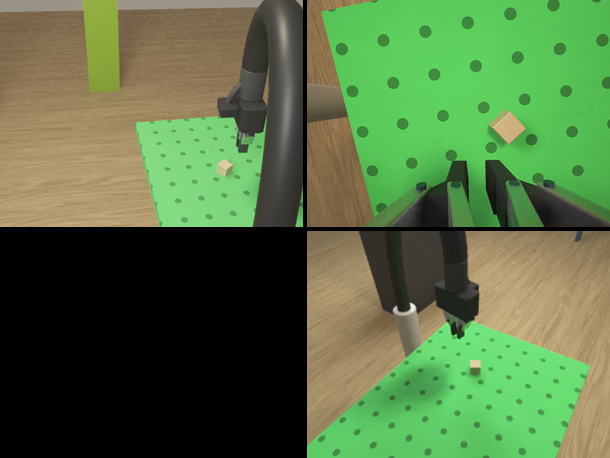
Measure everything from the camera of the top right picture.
the block at pixel (507, 126) z-depth = 19.8 centimeters
shallower of the surface at (355, 172) and the surface at (588, 171) = The surface at (588, 171)
measured distance the block at pixel (507, 126) to the surface at (583, 139) = 12.7 centimeters
nearer of the surface at (480, 133) and the surface at (319, 214) = The surface at (480, 133)
farther one between the surface at (583, 139) and the surface at (349, 160) = The surface at (349, 160)
sensor-to-surface at (443, 2) distance = 21.6 centimeters
